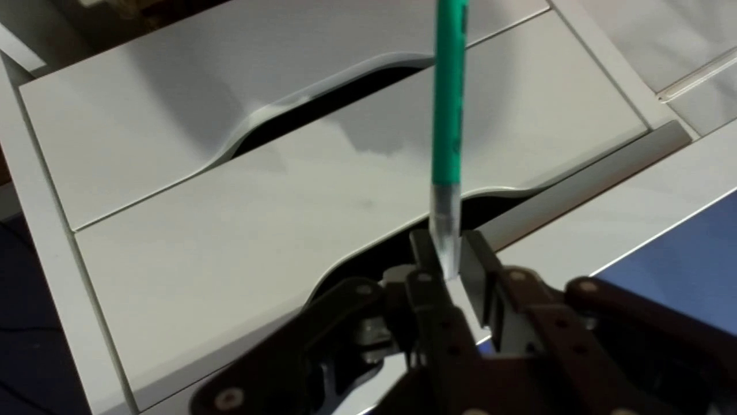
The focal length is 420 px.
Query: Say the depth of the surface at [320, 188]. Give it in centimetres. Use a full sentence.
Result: Measured from the camera, the surface at [320, 188] is 24.4 cm away.
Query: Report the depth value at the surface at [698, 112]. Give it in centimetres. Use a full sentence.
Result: The surface at [698, 112] appears at a camera distance of 90.5 cm.
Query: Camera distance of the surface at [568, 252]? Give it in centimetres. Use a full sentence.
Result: From where the picture was taken, the surface at [568, 252] is about 22.4 cm away.
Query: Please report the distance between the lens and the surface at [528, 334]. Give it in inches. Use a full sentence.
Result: The camera sees the surface at [528, 334] at a depth of 3.9 in.
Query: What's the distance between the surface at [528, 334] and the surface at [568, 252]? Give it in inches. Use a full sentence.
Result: A straight line from the surface at [528, 334] to the surface at [568, 252] would be 5.6 in long.
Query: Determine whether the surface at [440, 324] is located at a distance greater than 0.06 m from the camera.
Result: Yes.
